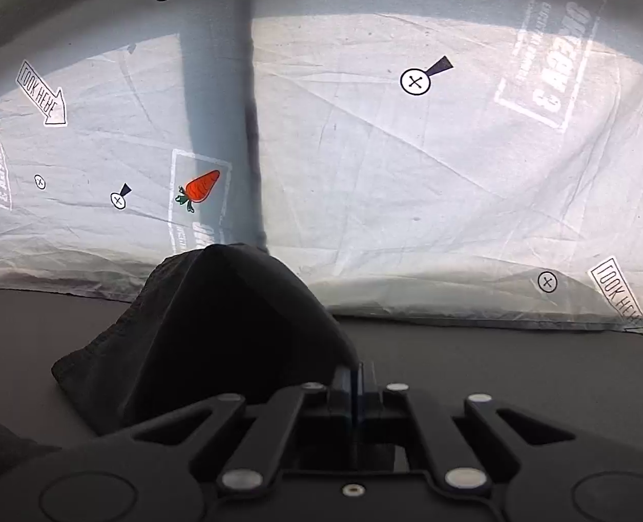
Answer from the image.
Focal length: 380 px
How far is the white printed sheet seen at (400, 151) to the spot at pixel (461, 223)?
4.4 in
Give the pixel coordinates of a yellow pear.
I can't see the yellow pear here.
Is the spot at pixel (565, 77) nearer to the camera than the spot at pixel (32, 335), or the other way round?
The spot at pixel (565, 77)
